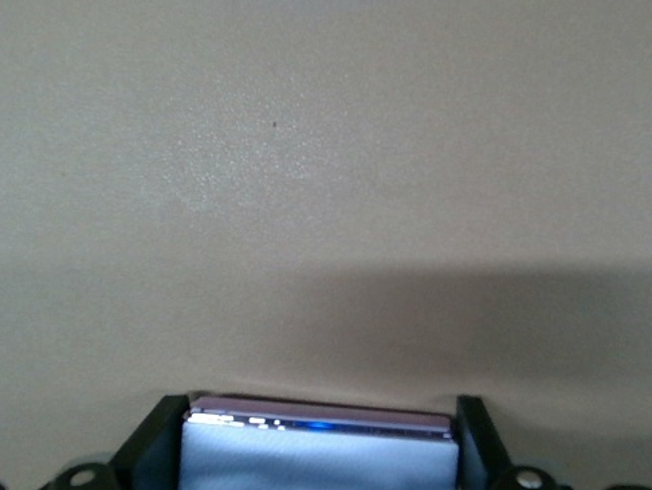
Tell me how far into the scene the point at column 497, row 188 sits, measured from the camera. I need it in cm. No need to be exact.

15 cm

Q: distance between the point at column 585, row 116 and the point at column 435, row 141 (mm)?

43 mm

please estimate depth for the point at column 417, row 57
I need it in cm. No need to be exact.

15 cm

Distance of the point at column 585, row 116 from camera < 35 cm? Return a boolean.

true

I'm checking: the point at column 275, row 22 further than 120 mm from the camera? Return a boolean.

true

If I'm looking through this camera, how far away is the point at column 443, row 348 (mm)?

150 mm

